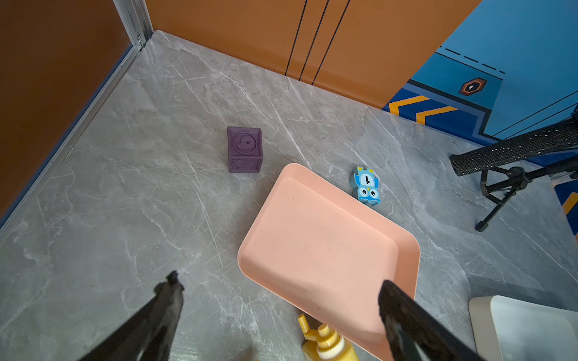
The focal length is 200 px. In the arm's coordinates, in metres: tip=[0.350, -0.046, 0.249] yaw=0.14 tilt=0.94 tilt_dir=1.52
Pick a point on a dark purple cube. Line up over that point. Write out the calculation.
Dark purple cube: pixel (245, 147)
Where the gripper would land: (243, 284)
Gap right in the picture ≈ -0.016 m
Gap up in the picture ≈ 0.185 m
Picture right, in the arm's axes = (cos(yaw), sin(yaw)) = (cos(0.14), sin(0.14)) = (0.990, 0.140)
Picture up, in the arm's axes = (-sin(yaw), cos(yaw)) = (-0.140, 0.990)
Move = gap right × picture right + gap up × picture up = -0.016 × (0.990, 0.140) + 0.185 × (-0.140, 0.990) = (-0.042, 0.181) m
Goal = tip + move = (0.350, -0.046) + (-0.042, 0.181) = (0.308, 0.135) m
Distance to move = √((-0.042)² + 0.181²) = 0.186 m
Lined up before the move (within 0.02 m)? 0.186 ≥ 0.02, so no
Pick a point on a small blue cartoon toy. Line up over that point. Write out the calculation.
Small blue cartoon toy: pixel (364, 181)
Where the gripper would land: (243, 284)
Gap right in the picture ≈ 0.218 m
Gap up in the picture ≈ 0.168 m
Picture right, in the arm's axes = (cos(yaw), sin(yaw)) = (cos(0.14), sin(0.14)) = (0.990, 0.140)
Picture up, in the arm's axes = (-sin(yaw), cos(yaw)) = (-0.140, 0.990)
Move = gap right × picture right + gap up × picture up = 0.218 × (0.990, 0.140) + 0.168 × (-0.140, 0.990) = (0.192, 0.197) m
Goal = tip + move = (0.350, -0.046) + (0.192, 0.197) = (0.542, 0.151) m
Distance to move = √(0.192² + 0.197²) = 0.275 m
Lined up before the move (within 0.02 m)? 0.275 ≥ 0.02, so no
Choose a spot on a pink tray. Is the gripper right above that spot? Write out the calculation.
Pink tray: pixel (322, 250)
Where the gripper would land: (243, 284)
Gap right in the picture ≈ 0.127 m
Gap up in the picture ≈ 0.048 m
Picture right, in the arm's axes = (cos(yaw), sin(yaw)) = (cos(0.14), sin(0.14)) = (0.990, 0.140)
Picture up, in the arm's axes = (-sin(yaw), cos(yaw)) = (-0.140, 0.990)
Move = gap right × picture right + gap up × picture up = 0.127 × (0.990, 0.140) + 0.048 × (-0.140, 0.990) = (0.119, 0.065) m
Goal = tip + move = (0.350, -0.046) + (0.119, 0.065) = (0.469, 0.019) m
Distance to move = √(0.119² + 0.065²) = 0.136 m
Lined up (within 0.02 m)? 0.136 ≥ 0.02, so no
